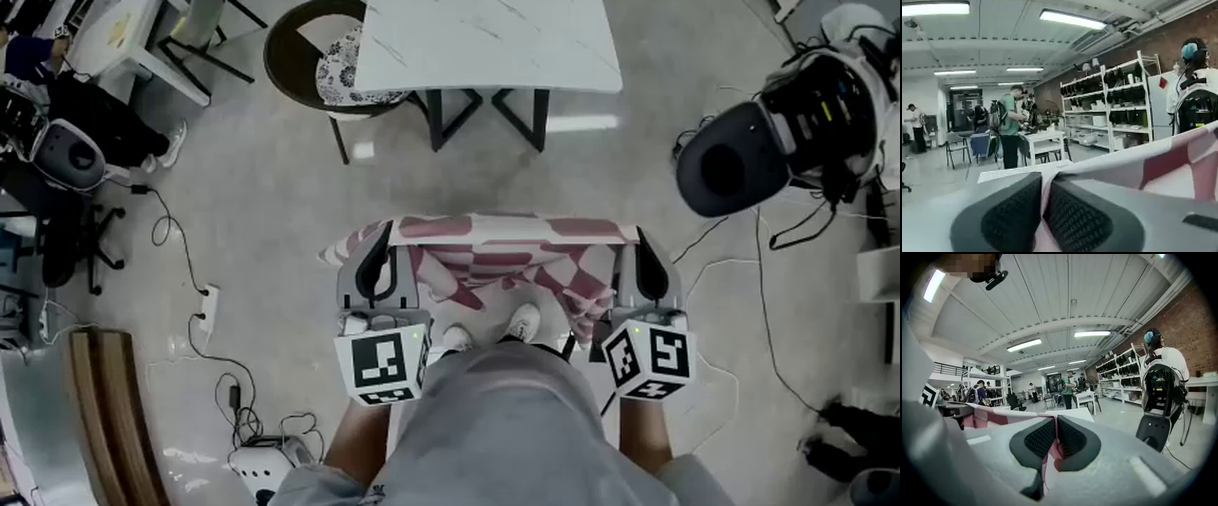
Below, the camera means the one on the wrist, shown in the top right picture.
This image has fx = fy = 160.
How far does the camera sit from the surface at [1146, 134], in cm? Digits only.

294.9

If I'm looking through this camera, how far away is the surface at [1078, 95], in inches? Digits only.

171.4

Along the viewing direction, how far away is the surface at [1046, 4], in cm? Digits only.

205.3

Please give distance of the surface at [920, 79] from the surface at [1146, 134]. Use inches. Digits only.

246.2

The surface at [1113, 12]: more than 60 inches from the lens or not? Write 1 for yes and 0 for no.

1

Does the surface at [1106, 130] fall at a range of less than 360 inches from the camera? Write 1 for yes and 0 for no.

1

